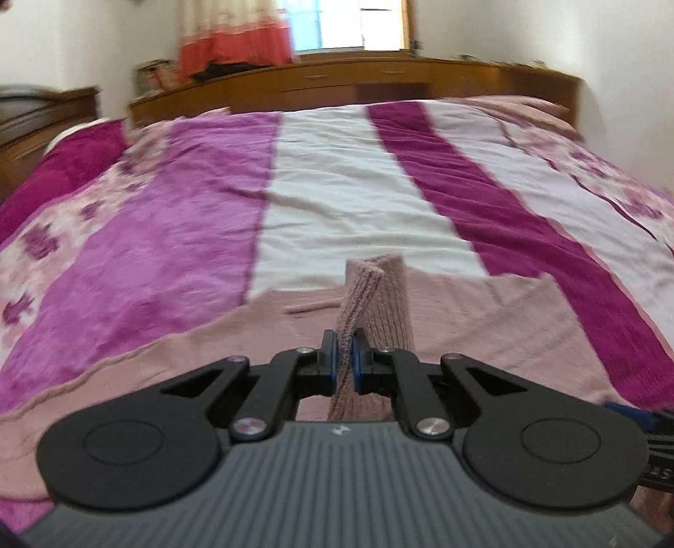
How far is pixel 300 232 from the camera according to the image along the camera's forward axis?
478 mm

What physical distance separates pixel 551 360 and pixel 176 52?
2963 mm

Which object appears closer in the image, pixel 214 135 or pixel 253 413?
pixel 253 413

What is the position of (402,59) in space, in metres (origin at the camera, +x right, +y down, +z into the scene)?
(0.474, -1.533, 2.025)

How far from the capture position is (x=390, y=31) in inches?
91.18

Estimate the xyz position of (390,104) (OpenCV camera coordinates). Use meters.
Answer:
(0.165, -0.516, 0.950)

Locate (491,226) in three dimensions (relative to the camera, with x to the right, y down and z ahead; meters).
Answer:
(0.227, -0.048, 0.434)

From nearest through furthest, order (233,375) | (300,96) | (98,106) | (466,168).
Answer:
(233,375) → (466,168) → (98,106) → (300,96)

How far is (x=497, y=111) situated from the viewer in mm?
886

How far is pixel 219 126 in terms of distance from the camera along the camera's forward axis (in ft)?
3.207

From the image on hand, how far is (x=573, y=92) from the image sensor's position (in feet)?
4.921

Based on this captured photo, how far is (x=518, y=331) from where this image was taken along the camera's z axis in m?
0.266

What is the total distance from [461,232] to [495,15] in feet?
9.826

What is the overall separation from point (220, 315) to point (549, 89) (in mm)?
2456

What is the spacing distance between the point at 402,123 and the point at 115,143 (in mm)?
1099

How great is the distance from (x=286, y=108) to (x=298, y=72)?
29.4 centimetres

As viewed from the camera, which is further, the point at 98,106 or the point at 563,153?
the point at 98,106

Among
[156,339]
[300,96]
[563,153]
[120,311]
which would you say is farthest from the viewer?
[300,96]

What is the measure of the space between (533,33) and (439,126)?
208.0 cm

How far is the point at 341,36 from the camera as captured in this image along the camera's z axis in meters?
2.310

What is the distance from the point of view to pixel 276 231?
0.486 meters

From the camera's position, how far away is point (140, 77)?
6.126 ft

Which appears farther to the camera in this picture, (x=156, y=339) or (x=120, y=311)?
(x=120, y=311)
